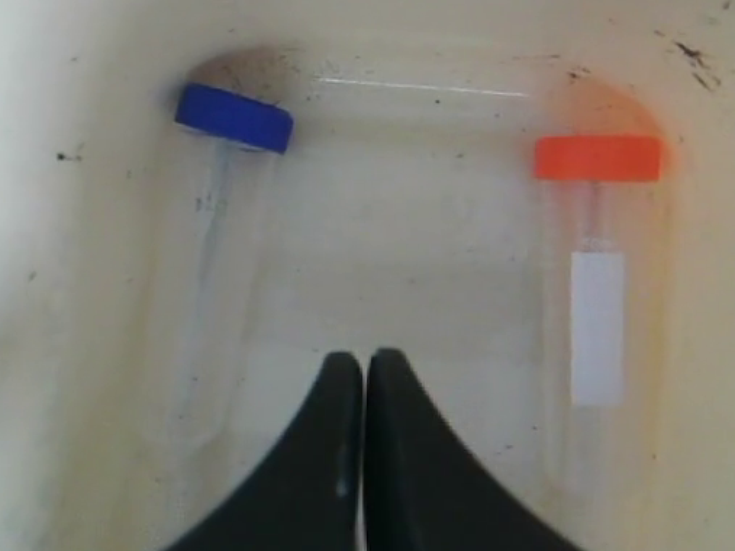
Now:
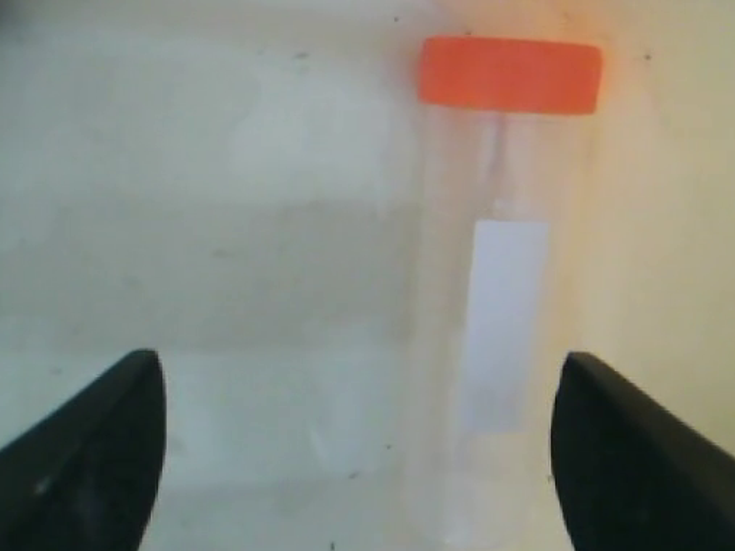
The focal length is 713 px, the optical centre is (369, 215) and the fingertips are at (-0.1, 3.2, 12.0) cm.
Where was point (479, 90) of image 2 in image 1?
[571, 169]
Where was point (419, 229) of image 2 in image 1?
[538, 263]
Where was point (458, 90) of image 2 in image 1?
[558, 170]
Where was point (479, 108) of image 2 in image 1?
[572, 179]
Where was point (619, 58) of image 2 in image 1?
[670, 143]
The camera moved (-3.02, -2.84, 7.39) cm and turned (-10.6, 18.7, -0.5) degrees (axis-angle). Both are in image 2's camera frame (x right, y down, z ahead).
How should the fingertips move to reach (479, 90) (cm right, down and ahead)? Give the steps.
Match in image 1: (571, 169)
Lens distortion: small
Corrected for the turn = (571, 169) rotated by (10.6, -18.7, 0.5) degrees = (336, 37)
Parallax in x = 336 − 479 = -143 px
Pixels from centre = 336 − 369 = -33 px
Depth = (focal length × move right − pixels from centre × move ahead) / parallax = (713 × (-3.02) − (-33) × 7.39) / (-143) = (-2153.26 − (-243.87)) / (-143) = -1909.39 / (-143) = 13.4 cm
Right of the camera = (x − centre x) × depth / focal length = (479 − 369) × 13.4 / 713 = 2.1 cm
Down from the camera = (y − centre y) × depth / focal length = (90 − 215) × 13.4 / 713 = -2.3 cm
Offset = (right, down, depth) − fingertips = (2.1, -2.3, 13.4) − (-0.1, 3.2, 12.0) = (2.2, -5.5, 1.4) cm
Would closing now pinch that exact spot? no
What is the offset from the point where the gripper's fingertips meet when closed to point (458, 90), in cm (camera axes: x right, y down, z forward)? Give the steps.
Match in image 1: (558, 170)
Lens distortion: small
Corrected for the turn = (558, 170) rotated by (10.6, -18.7, 0.5) degrees = (323, 38)
Parallax in x = 323 − 458 = -135 px
Pixels from centre = 323 − 369 = -46 px
Depth = (focal length × move right − pixels from centre × move ahead) / parallax = (713 × (-3.02) − (-46) × 7.39) / (-135) = (-2153.26 − (-339.94)) / (-135) = -1813.32 / (-135) = 13.4 cm
Right of the camera = (x − centre x) × depth / focal length = (458 − 369) × 13.4 / 713 = 1.7 cm
Down from the camera = (y − centre y) × depth / focal length = (90 − 215) × 13.4 / 713 = -2.3 cm
Offset = (right, down, depth) − fingertips = (1.7, -2.3, 13.4) − (-0.1, 3.2, 12.0) = (1.8, -5.5, 1.4) cm
Would closing now pinch that exact spot? no
